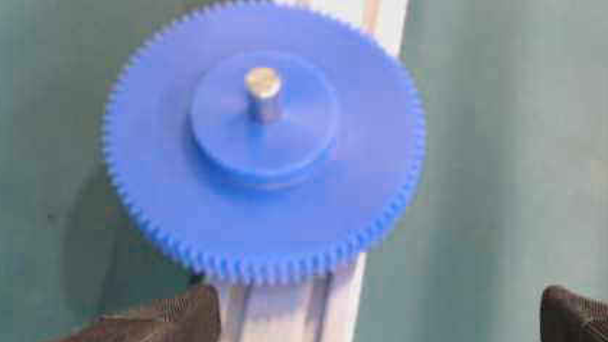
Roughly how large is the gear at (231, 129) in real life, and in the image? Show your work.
True size ≈ 12.1 cm
Edges: (117, 80), (405, 206)
Size in pixels = sqrt((405 - 117)^2 + (206 - 80)^2) = 314 px
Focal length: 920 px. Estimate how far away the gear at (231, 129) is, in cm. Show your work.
Depth = focal length * true size / size in pixels = 920 * 12.1 / 314 = 35.5 cm
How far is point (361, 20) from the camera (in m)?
0.410
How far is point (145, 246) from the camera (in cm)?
37.6
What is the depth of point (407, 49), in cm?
44.5
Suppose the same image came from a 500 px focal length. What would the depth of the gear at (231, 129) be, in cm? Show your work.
Depth = focal length * true size / size in pixels = 500 * 12.1 / 314 = 19.3 cm
